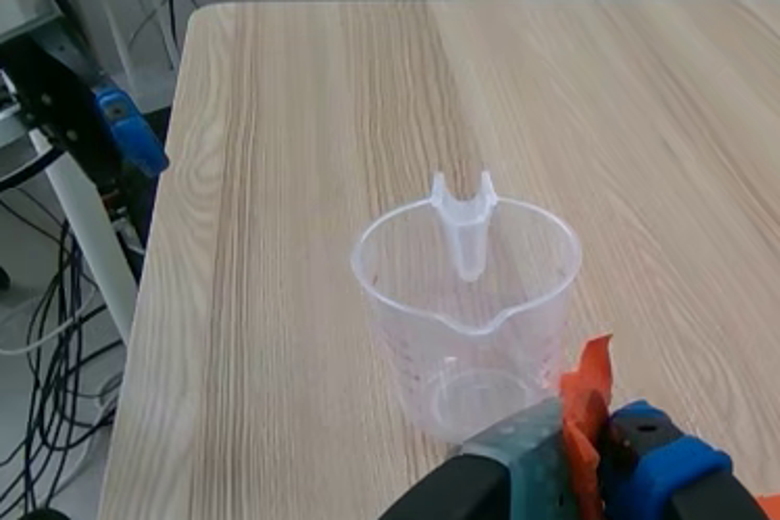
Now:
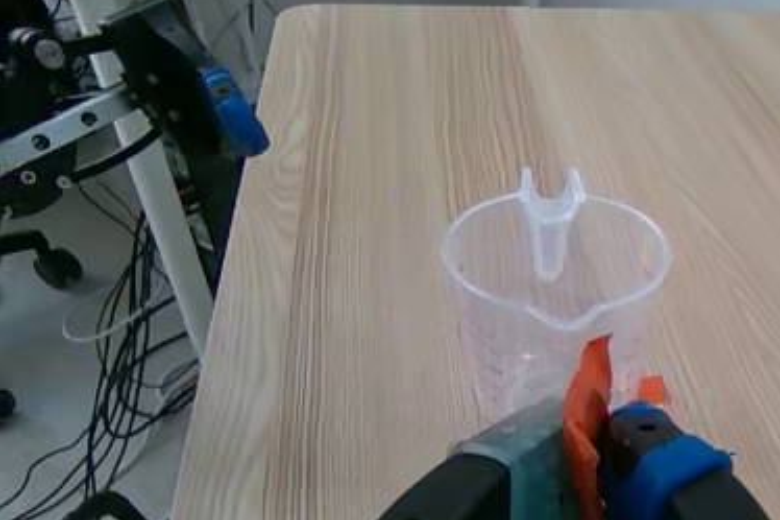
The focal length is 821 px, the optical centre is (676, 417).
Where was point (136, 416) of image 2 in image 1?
[74, 427]
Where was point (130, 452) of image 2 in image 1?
[70, 464]
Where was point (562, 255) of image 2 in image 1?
[482, 256]
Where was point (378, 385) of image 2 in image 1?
[302, 393]
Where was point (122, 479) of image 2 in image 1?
[62, 492]
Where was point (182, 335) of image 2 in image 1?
[117, 343]
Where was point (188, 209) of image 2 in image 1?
[114, 214]
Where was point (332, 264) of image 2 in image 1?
[253, 273]
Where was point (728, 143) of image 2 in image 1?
[652, 133]
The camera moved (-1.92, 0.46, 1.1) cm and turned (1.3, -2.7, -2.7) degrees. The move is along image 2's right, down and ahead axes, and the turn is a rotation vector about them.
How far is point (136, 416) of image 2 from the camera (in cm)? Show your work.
In image 1: (74, 427)
Lens distortion: too large to triangulate
Estimated depth: about 144.0 cm
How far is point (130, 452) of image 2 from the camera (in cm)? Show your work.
In image 1: (70, 464)
Lens distortion: too large to triangulate
Estimated depth: about 140.6 cm
